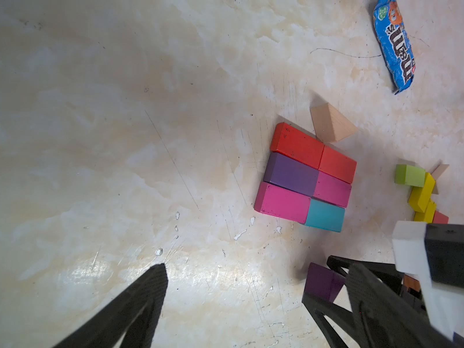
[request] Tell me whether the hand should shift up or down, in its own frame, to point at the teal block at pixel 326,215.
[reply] Shift down.
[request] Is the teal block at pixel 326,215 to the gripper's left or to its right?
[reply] Should be right.
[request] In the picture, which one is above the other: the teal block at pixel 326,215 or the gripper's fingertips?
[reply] In the picture, the teal block at pixel 326,215 is above the gripper's fingertips.
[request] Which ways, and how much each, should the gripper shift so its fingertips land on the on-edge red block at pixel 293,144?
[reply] Move 41mm right, 15mm up and 131mm forward.
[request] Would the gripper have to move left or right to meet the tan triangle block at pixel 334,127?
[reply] Right!
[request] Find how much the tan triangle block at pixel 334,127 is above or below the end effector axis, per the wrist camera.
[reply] Just 29mm up.
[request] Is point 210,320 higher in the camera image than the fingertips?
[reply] No.
